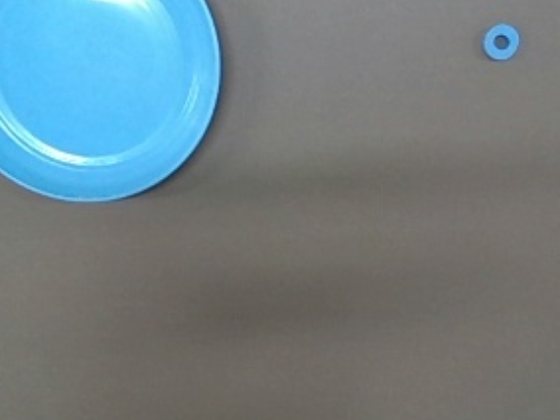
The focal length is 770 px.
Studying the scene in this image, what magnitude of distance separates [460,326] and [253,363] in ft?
0.55

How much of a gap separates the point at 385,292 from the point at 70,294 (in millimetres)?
246

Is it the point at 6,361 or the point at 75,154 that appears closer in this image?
the point at 75,154

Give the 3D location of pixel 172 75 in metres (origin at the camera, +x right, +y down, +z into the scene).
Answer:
(-0.077, -0.097, 0.549)

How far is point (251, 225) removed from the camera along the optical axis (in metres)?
0.58

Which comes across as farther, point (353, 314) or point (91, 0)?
point (353, 314)

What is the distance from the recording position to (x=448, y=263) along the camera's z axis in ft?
1.92

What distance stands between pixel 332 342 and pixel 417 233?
109 mm

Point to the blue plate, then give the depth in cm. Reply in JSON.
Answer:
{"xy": [79, 58], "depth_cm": 54.9}

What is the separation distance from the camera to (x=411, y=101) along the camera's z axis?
1.819ft

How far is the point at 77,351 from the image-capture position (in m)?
0.61

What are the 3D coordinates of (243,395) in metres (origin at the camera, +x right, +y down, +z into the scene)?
(-0.029, 0.149, 0.619)

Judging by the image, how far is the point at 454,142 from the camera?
0.56 metres

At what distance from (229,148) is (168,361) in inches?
7.09

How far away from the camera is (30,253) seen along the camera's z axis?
0.59 meters

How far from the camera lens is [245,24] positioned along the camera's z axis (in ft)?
1.79

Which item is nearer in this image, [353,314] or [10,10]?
[10,10]

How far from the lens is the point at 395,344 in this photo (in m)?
0.60
